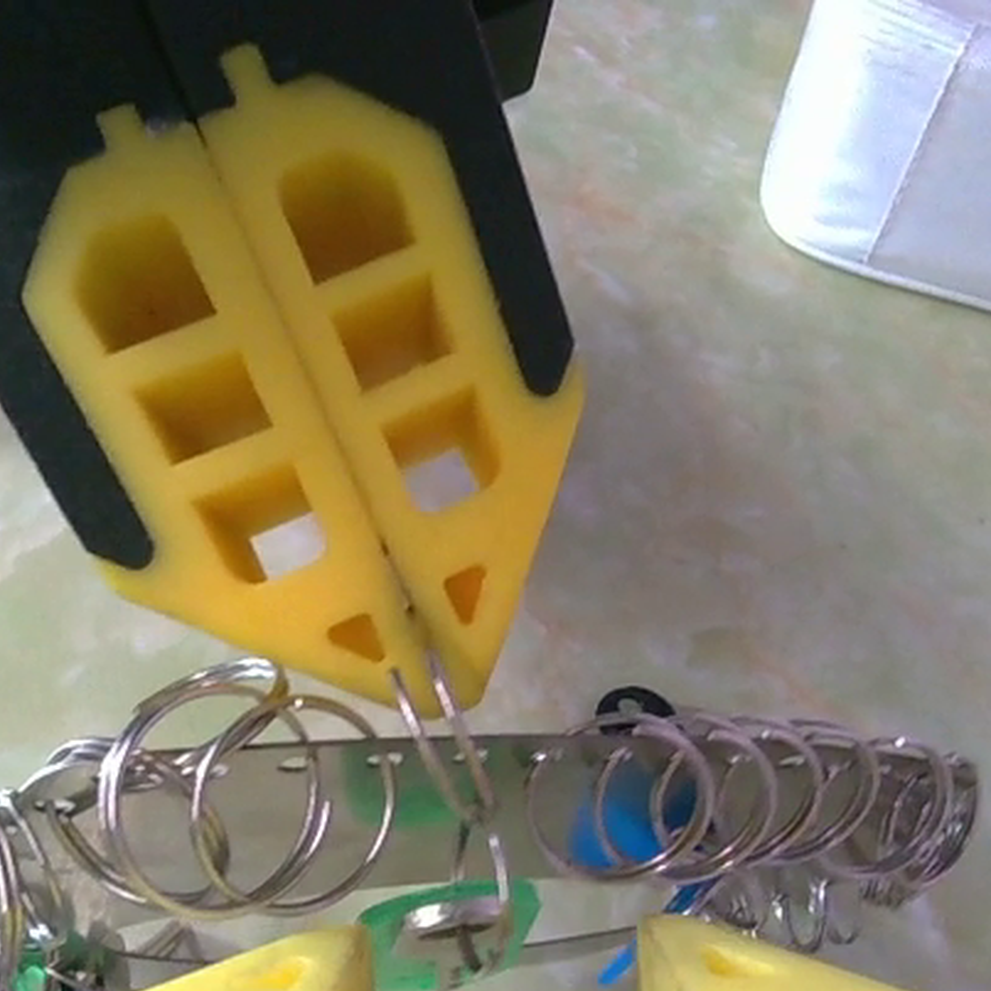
Which of the green tag at 421,945 or the keys at 308,795 sits with a smaller gap to the image's lower border? Answer: the green tag
Suppose a light puff of air blows the blue tag at 611,810 slightly toward the camera's right. Do the blue tag at 611,810 and the green tag at 421,945 end up further apart or closer together? Answer: further apart
If the camera image were flipped horizontally, on which side of the green tag at 421,945 would the blue tag at 611,810 appear, left or right? Answer: left
Panning which way, right or left, would be a mistake if you want the keys at 308,795 centred in the shot? Answer: right
